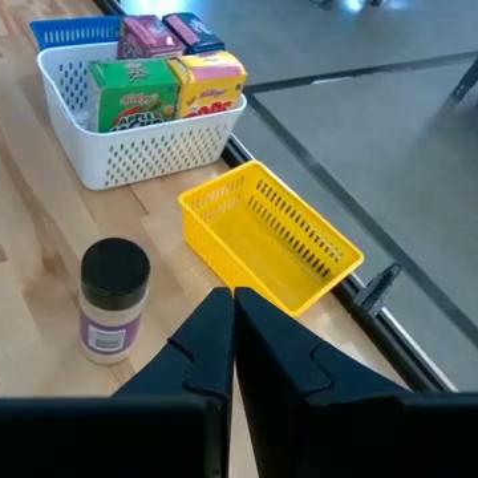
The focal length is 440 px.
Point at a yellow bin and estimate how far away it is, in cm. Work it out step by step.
Position in the image: (275, 251)
Edges: (201, 184), (323, 294)
Span in the image = sqrt((323 - 201)^2 + (294 - 184)^2) = 164 px
Actual span: about 16.1 cm
Depth = focal length * actual span / span in the image = 440 * 16.1 / 164 = 43.2 cm
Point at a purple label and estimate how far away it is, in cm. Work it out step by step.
Position in the image: (106, 339)
Edges: (80, 332), (136, 334)
Span in the image = sqrt((136 - 80)^2 + (334 - 332)^2) = 56 px
Actual span: about 4.1 cm
Depth = focal length * actual span / span in the image = 440 * 4.1 / 56 = 32.2 cm
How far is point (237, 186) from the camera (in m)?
0.454
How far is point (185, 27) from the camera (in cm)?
45.6
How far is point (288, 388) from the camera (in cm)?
6.4
